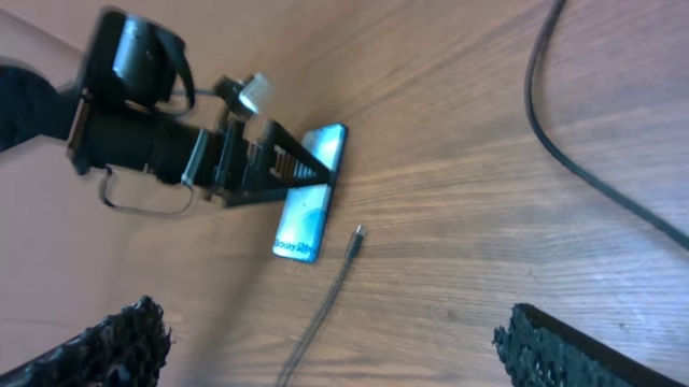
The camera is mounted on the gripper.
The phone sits 291 millimeters from the gripper's fingertips.
